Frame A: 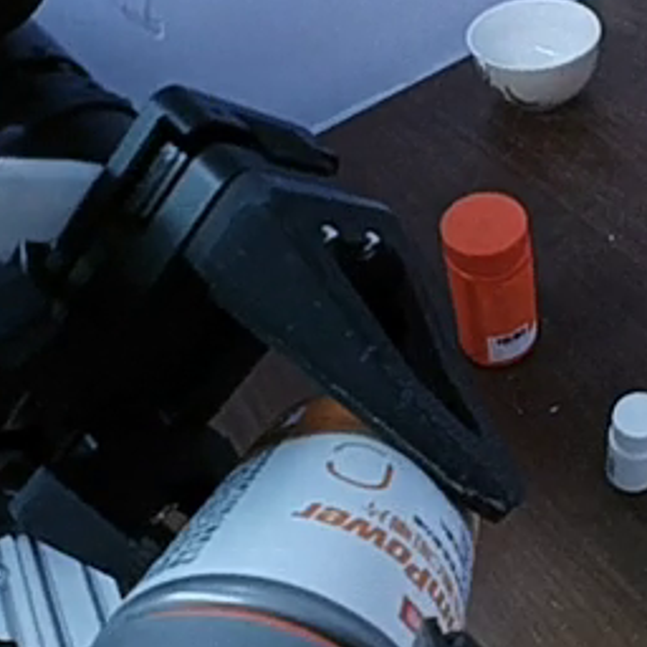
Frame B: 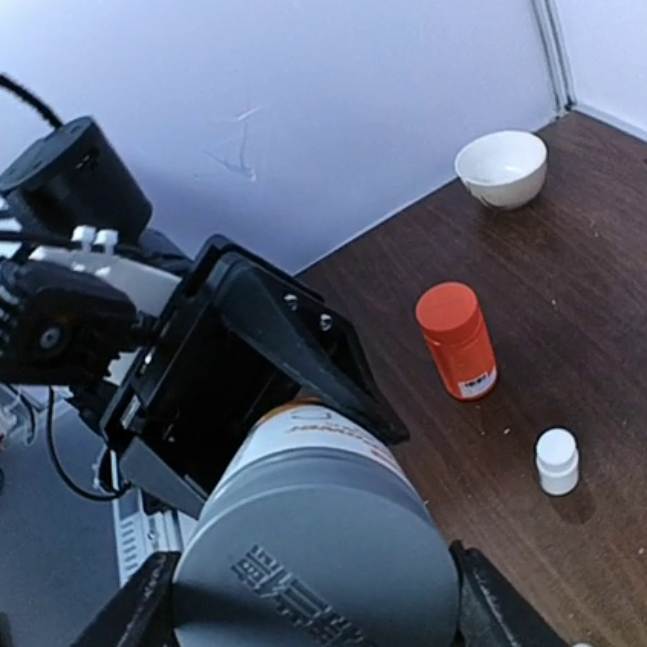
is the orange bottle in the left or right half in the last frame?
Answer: right
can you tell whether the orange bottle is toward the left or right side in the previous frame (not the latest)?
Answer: right
